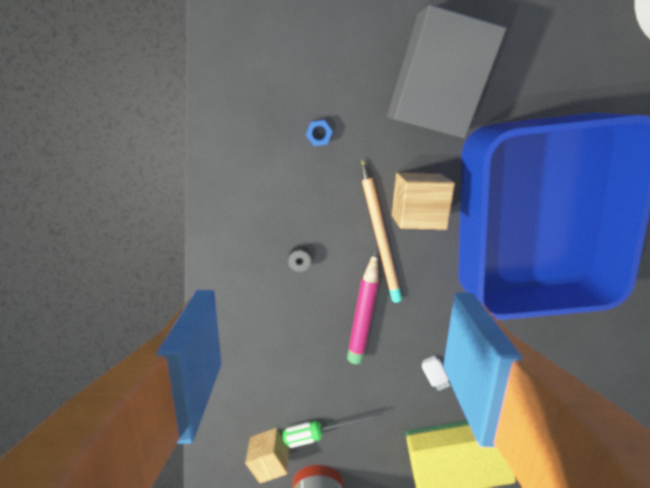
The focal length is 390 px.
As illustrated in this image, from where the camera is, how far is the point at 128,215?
1.243 metres

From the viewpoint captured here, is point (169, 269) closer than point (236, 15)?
No

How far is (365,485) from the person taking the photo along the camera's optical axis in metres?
0.490

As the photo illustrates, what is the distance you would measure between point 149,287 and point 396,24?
127.0cm

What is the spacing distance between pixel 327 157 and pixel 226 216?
108 mm

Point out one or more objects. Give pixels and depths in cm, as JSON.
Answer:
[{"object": "marker", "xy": [364, 311], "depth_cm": 38.2}, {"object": "cube", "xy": [423, 200], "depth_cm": 31.9}, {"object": "plug", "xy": [436, 372], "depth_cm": 42.0}, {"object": "tray", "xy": [556, 211], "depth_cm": 36.3}, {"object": "gear", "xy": [300, 262], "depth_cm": 37.0}, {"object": "pen", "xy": [380, 233], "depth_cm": 36.1}]

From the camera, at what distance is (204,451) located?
464 mm

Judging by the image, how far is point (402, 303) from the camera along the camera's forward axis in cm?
39.8

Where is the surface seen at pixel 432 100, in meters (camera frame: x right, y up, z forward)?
(0.080, 0.109, 0.295)

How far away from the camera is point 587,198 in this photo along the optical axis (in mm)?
360

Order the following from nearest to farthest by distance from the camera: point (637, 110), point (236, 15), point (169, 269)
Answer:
point (236, 15) → point (637, 110) → point (169, 269)

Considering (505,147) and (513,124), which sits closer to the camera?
(513,124)

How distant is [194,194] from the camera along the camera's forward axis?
352 mm

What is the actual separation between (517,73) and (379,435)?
402mm

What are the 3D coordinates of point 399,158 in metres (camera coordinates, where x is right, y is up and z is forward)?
(0.065, 0.076, 0.345)

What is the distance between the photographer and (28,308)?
1.356 meters

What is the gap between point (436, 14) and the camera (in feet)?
0.902

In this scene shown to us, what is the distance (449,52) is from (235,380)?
0.376 meters
